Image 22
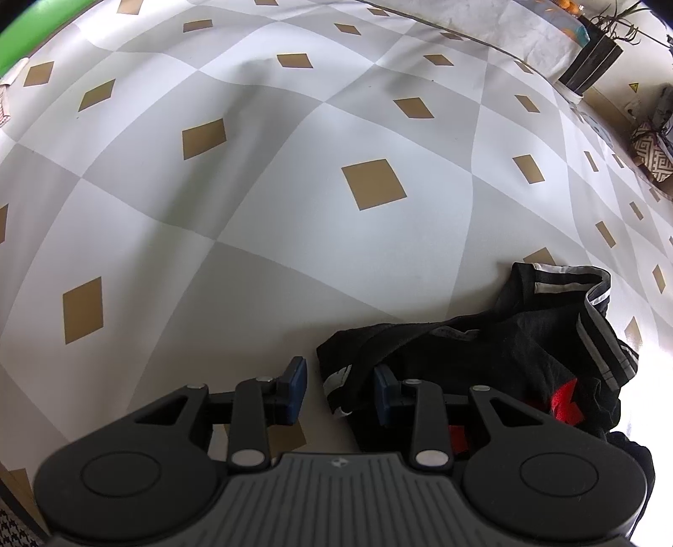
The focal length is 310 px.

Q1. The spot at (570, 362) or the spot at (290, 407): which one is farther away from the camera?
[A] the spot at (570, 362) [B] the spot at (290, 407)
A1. A

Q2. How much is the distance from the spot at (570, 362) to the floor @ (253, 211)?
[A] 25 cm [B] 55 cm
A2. A

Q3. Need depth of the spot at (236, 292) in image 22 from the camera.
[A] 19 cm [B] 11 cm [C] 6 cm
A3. A

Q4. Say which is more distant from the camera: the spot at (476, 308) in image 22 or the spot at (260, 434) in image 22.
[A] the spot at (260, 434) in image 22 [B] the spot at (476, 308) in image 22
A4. B

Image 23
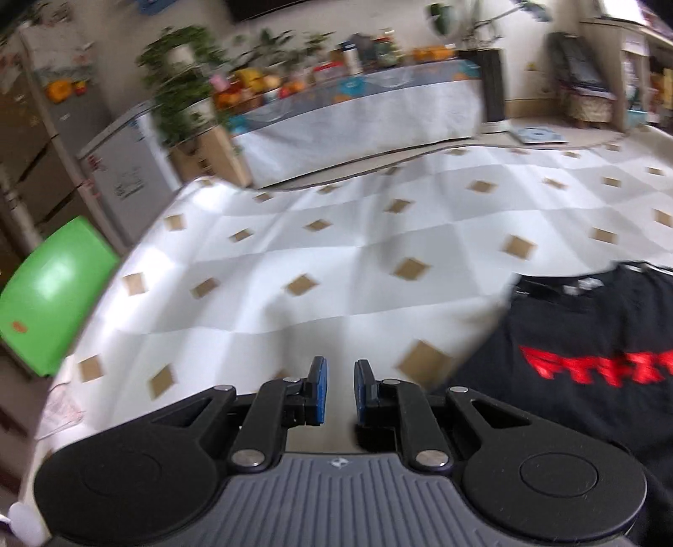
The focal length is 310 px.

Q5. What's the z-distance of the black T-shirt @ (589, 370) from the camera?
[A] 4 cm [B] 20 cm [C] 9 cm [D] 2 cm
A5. B

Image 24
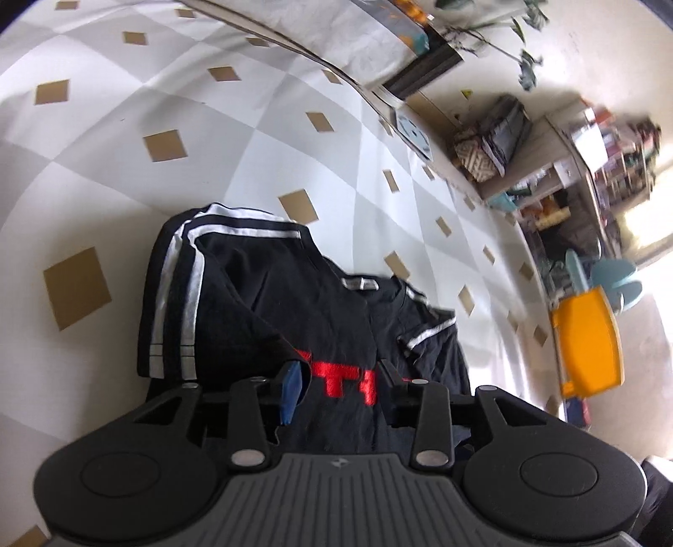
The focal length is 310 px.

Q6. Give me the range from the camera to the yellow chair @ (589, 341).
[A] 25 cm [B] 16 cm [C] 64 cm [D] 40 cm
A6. C

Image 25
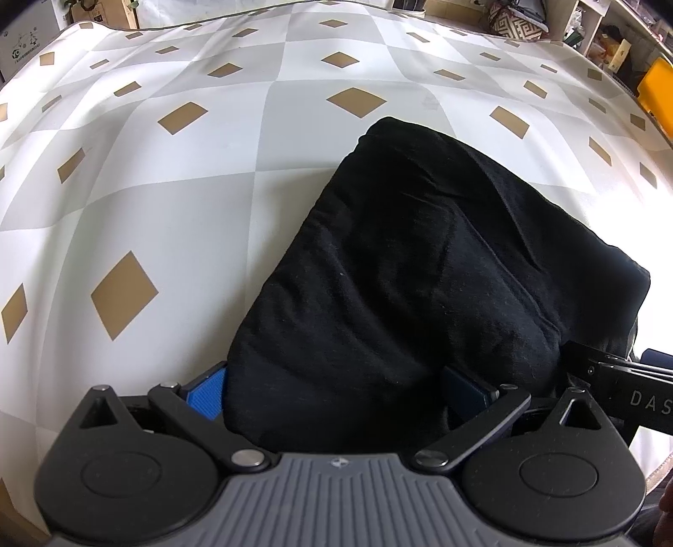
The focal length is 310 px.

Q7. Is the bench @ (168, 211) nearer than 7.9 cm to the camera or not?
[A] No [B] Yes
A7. A

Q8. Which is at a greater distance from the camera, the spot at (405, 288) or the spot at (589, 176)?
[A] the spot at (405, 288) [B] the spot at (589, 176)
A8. B

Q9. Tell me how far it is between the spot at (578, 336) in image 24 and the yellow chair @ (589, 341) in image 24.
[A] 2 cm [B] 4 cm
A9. B

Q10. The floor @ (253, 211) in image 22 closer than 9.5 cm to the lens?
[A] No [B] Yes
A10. A

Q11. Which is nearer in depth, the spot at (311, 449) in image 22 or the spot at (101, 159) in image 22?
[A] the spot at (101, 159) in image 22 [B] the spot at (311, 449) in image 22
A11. B

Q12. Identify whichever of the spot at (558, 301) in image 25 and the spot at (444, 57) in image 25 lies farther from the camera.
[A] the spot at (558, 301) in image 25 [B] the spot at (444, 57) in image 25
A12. B

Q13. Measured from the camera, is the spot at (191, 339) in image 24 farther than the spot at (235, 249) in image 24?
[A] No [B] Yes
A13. A

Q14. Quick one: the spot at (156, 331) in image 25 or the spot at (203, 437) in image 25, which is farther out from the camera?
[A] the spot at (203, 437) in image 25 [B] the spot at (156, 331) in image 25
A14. B

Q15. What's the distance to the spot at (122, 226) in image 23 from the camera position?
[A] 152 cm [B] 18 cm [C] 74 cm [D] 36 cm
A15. A

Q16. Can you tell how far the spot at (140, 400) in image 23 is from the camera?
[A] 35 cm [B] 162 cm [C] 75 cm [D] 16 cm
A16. A

